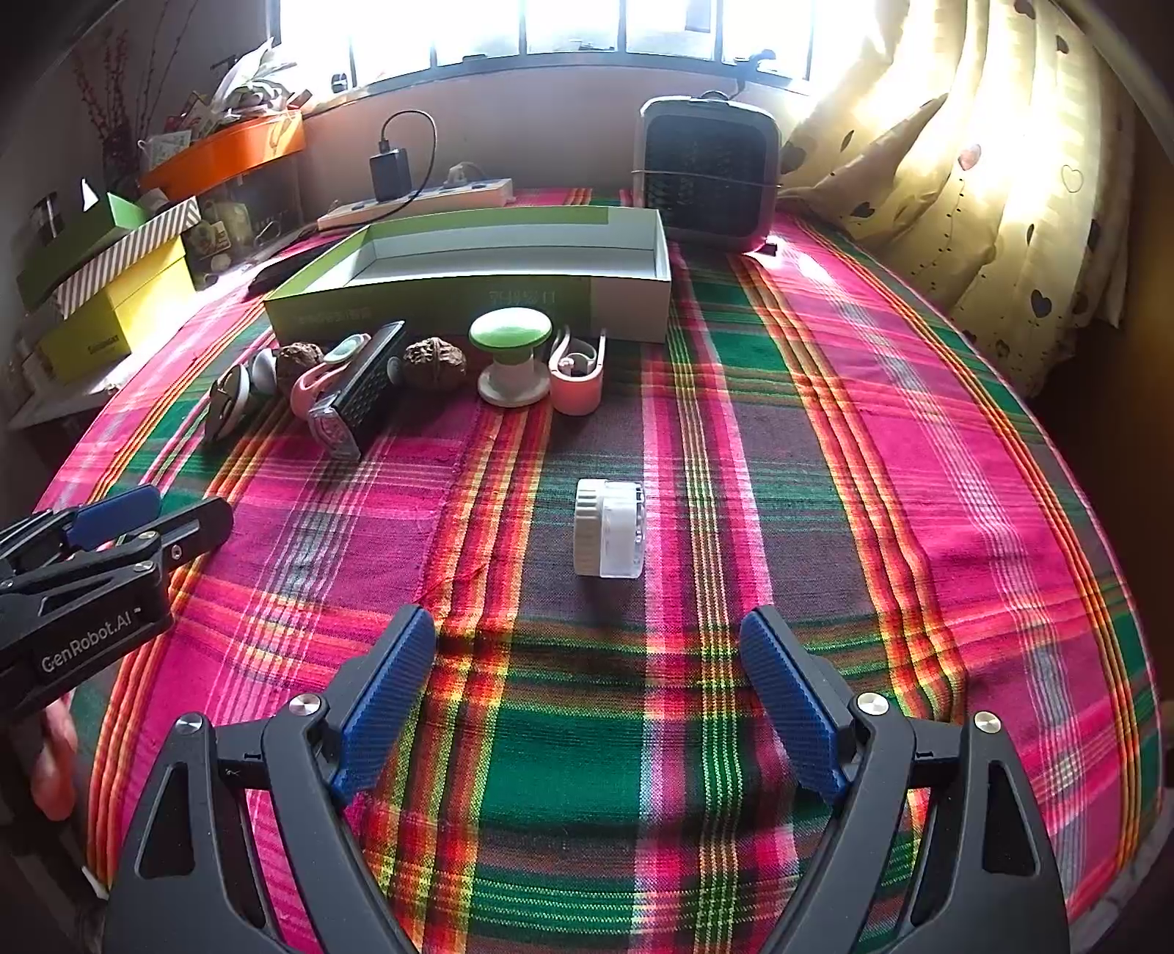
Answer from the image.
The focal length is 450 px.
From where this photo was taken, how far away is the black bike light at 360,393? 15.9 cm
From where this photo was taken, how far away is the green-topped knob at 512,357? 16.8 cm
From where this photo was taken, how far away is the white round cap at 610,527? 11.4 cm
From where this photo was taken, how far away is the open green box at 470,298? 20.4 cm
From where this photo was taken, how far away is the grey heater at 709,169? 27.2 cm
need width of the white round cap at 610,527 1.9 cm
